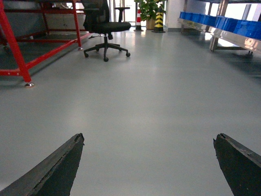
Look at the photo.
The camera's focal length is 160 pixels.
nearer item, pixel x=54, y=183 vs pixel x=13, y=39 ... pixel x=54, y=183
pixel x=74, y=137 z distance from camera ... 9.4 cm
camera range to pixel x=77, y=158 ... 9.2 cm
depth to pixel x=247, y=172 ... 7.4 cm
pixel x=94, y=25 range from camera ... 200.8 cm
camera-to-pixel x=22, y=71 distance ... 140.7 cm
